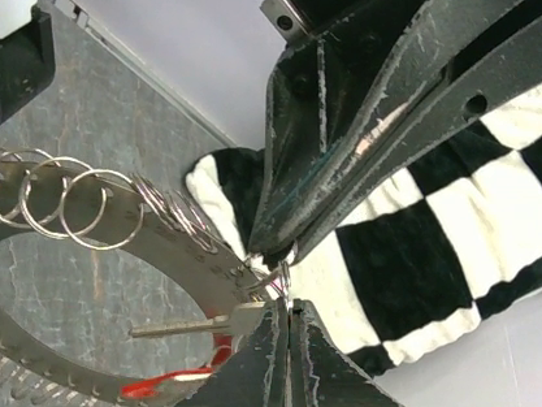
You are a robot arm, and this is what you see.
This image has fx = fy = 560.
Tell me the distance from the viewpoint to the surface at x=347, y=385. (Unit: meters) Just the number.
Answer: 0.085
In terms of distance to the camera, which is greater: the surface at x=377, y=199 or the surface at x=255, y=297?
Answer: surface at x=377, y=199
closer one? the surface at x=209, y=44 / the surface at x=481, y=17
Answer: surface at x=481, y=17
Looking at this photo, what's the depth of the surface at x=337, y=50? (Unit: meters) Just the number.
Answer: 0.197
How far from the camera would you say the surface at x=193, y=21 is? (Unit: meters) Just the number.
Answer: 0.722
